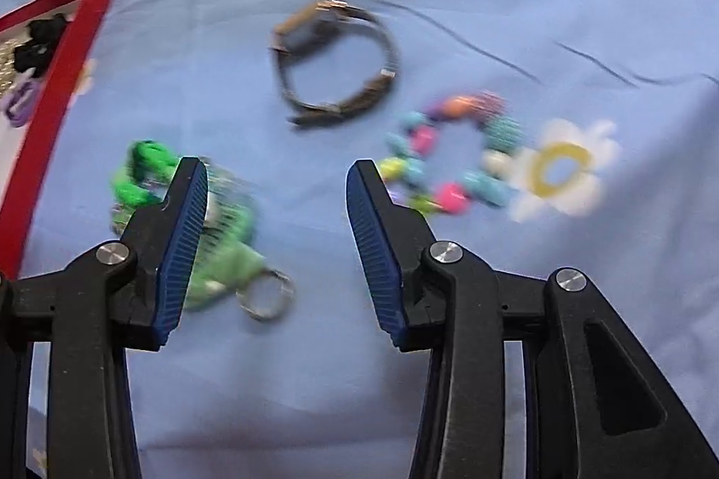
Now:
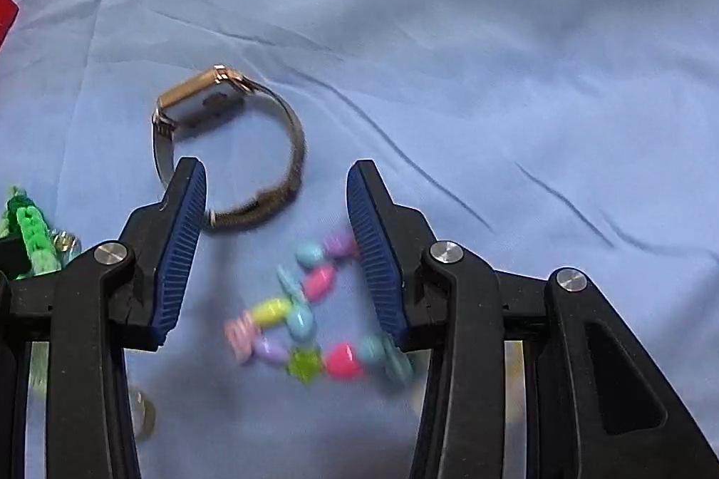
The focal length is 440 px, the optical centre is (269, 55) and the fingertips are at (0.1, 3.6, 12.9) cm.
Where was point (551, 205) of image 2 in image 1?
[584, 64]
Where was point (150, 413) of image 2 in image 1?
[289, 290]
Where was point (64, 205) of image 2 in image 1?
[191, 138]
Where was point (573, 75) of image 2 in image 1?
out of view
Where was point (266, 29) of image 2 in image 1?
out of view
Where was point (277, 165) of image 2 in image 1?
[374, 68]
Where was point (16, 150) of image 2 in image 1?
[131, 107]
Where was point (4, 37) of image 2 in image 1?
[101, 22]
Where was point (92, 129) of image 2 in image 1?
[209, 75]
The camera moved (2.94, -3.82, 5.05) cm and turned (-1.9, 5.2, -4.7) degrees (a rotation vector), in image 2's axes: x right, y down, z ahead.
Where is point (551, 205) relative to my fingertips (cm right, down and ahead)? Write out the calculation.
Match in image 1: (584, 64)
Lens distortion: too large to triangulate
Estimated depth ≈ 11.2 cm
Right of the camera ≈ 8.9 cm
Down from the camera ≈ 4.7 cm
From the fingertips = (right, down, depth) − fingertips = (8.9, 4.7, 11.2) − (0.1, 3.6, 12.9) = (8.8, 1.1, -1.7) cm
Between the fingers? no
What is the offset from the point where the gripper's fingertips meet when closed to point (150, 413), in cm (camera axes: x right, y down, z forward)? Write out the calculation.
Match in image 1: (289, 290)
Lens distortion: too large to triangulate
Estimated depth ≈ 11.6 cm
Right of the camera ≈ -4.3 cm
Down from the camera ≈ 13.0 cm
From the fingertips = (right, down, depth) − fingertips = (-4.3, 13.0, 11.6) − (0.1, 3.6, 12.9) = (-4.4, 9.4, -1.3) cm
Between the fingers? no
